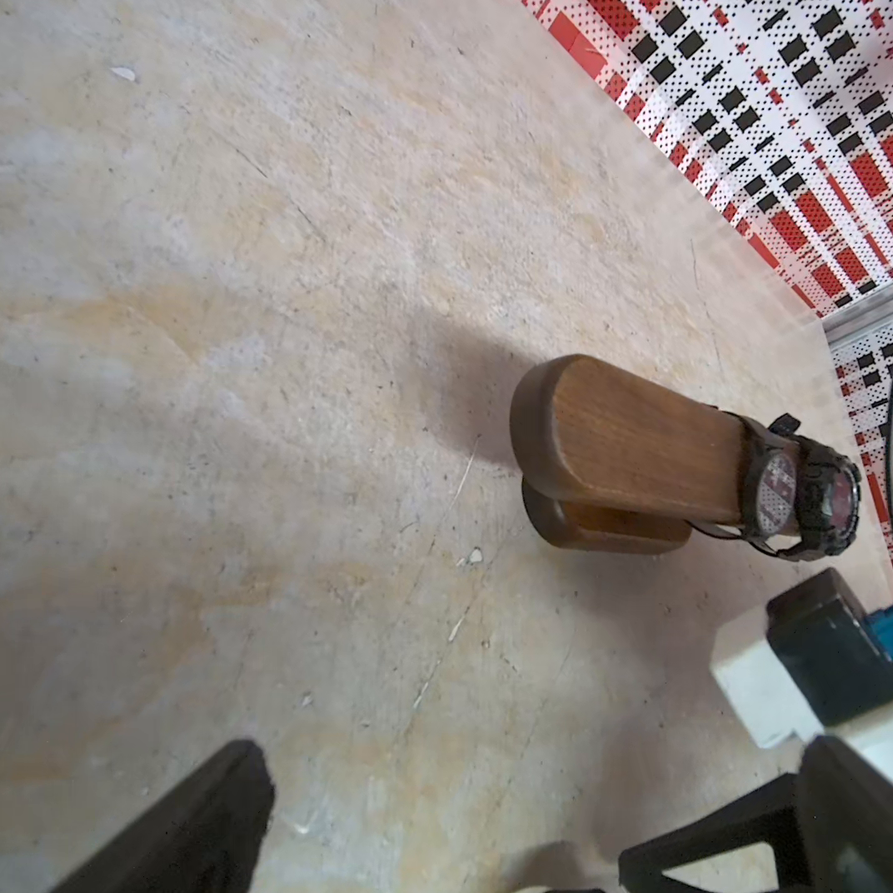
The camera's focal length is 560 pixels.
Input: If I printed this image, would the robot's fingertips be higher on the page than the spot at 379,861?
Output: Yes.
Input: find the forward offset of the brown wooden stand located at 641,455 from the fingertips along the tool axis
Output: 128 mm in the pointing direction.
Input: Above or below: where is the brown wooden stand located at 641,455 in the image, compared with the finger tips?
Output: The brown wooden stand located at 641,455 appears above the finger tips in the image.
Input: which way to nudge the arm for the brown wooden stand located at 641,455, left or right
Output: Right, judging by the image.
